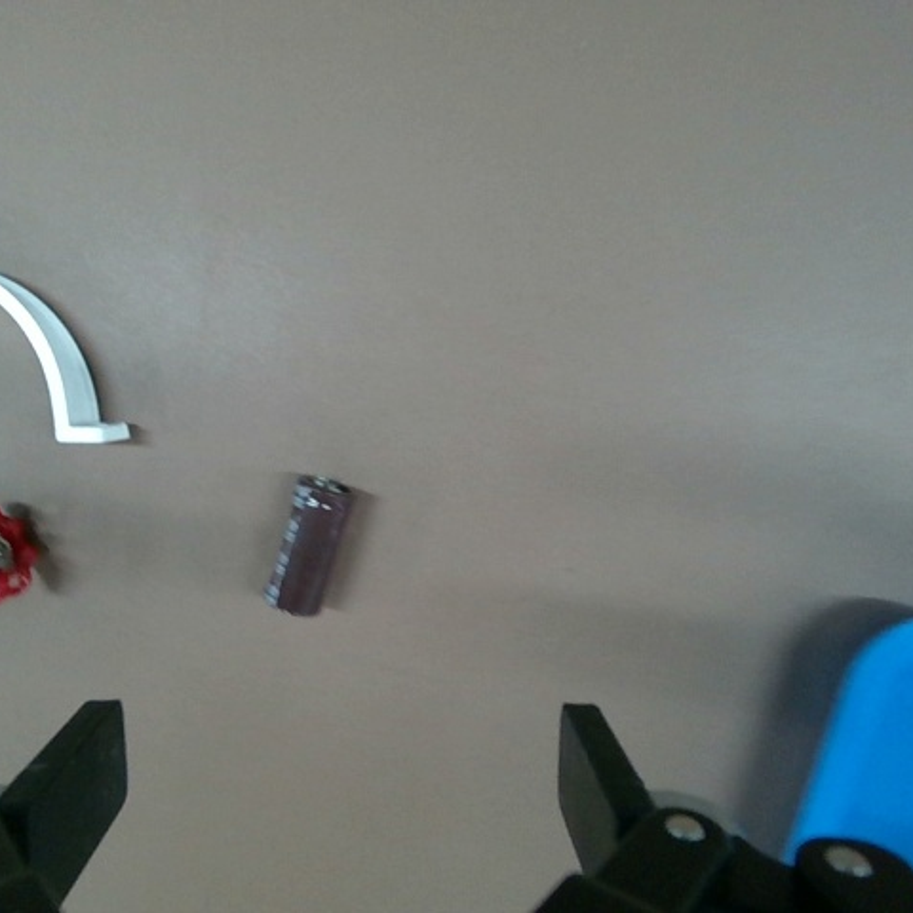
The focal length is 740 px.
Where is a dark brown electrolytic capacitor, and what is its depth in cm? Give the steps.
Pixel: (316, 524)
Edges: (283, 538), (335, 553)
Apparent span = sqrt((335 - 283)^2 + (553 - 538)^2) = 54 px
Real span ≈ 2.4 cm
Depth = focal length * real span / apparent span = 740 * 2.4 / 54 = 32.9 cm
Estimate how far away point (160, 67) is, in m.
0.351
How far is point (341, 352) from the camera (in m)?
0.355
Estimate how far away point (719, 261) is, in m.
0.328
